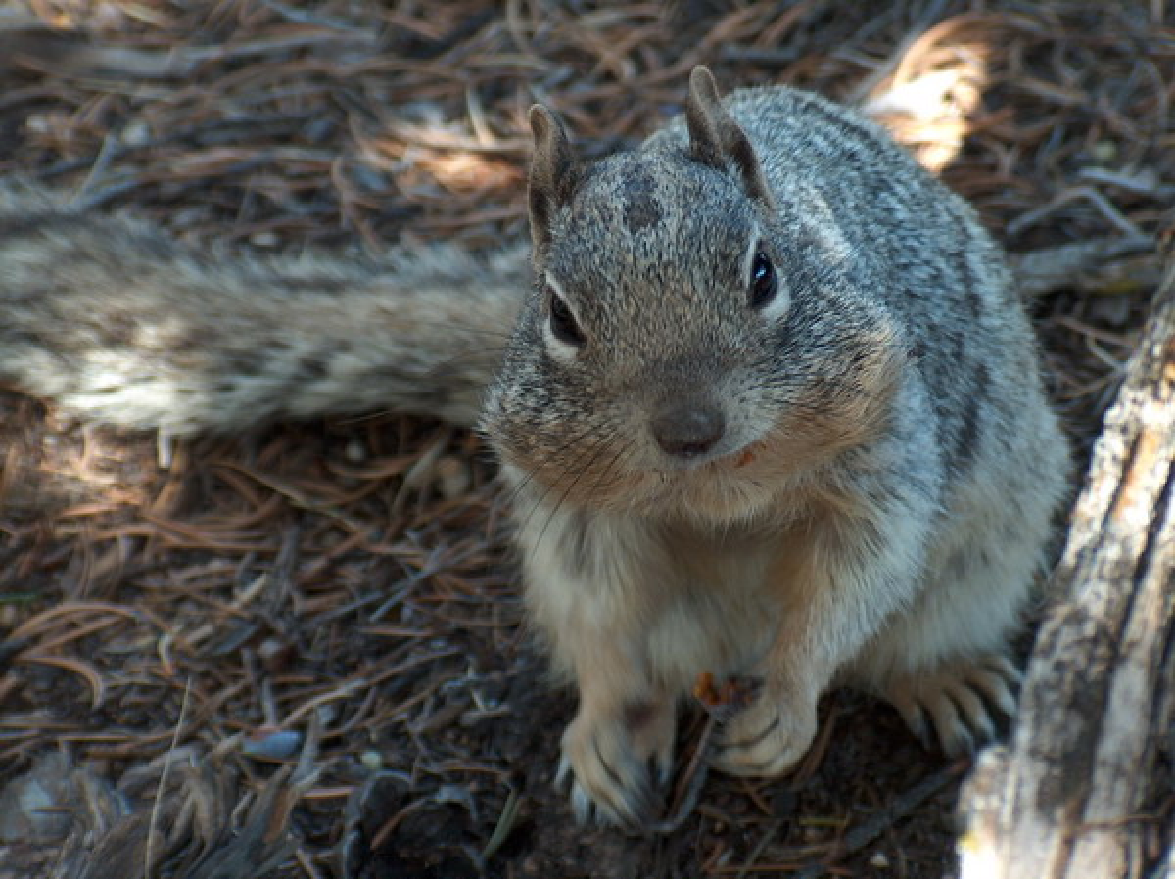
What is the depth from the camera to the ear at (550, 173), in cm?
103.4
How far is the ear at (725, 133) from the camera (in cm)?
103.4
